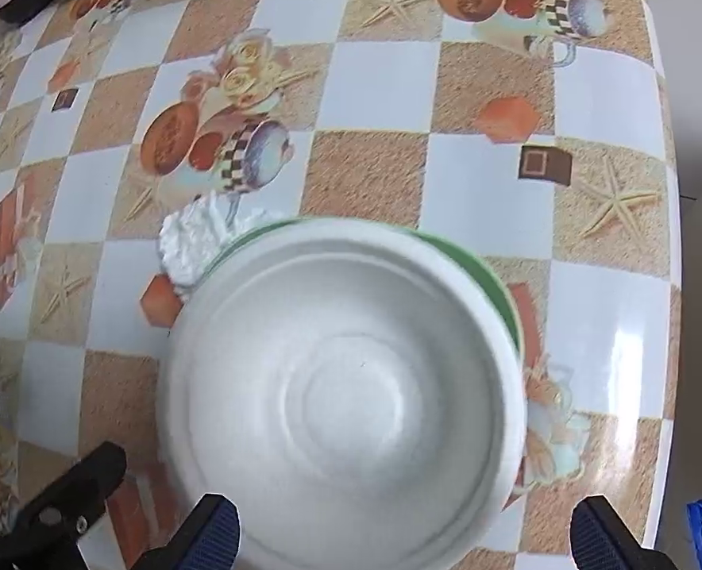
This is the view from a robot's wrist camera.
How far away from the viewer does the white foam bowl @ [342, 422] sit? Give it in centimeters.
Depth: 19.7 cm.

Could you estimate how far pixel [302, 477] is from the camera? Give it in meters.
The depth is 0.194 m.

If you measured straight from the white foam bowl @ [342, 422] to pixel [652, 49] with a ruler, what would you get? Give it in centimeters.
It's about 27.2 cm.

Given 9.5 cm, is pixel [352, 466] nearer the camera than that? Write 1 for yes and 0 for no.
0

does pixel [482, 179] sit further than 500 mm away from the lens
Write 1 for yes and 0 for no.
0

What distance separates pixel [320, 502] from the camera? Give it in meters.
About 0.185 m from the camera.

